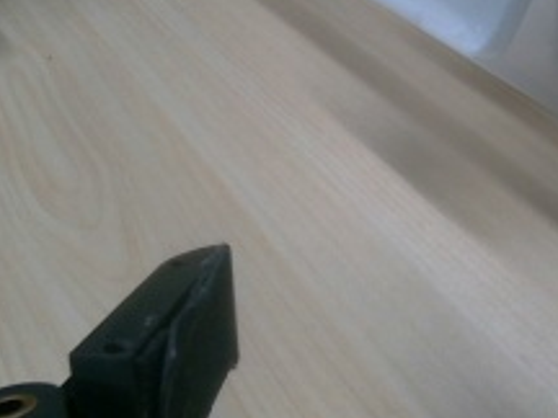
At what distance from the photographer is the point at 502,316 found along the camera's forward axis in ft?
0.510

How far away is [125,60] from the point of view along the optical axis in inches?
11.20

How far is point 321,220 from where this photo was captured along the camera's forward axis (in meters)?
0.195

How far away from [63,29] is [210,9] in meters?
0.081

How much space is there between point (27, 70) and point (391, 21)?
180 millimetres

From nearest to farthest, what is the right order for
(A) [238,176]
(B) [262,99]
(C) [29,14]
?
(A) [238,176] → (B) [262,99] → (C) [29,14]

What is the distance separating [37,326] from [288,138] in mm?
111

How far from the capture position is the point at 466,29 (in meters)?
0.145

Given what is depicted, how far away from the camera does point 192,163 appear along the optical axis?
0.757 feet

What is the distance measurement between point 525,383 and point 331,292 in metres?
0.065

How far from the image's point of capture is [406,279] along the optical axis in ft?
0.564

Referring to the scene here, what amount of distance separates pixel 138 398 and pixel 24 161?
218mm

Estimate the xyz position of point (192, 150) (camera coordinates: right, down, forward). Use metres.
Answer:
(-0.033, -0.023, 0.235)

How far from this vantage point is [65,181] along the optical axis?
24.7 centimetres

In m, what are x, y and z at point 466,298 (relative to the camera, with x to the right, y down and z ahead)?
(0.057, 0.027, 0.162)

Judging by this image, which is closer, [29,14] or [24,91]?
[24,91]

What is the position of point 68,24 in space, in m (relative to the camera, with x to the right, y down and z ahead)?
(-0.106, -0.095, 0.318)

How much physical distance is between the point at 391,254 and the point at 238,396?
0.210ft

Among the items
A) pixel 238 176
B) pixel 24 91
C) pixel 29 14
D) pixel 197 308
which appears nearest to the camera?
pixel 197 308

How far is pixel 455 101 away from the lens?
20.8 cm

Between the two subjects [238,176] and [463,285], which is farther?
[238,176]

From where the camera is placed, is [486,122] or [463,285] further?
[486,122]

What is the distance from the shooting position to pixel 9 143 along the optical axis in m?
0.273
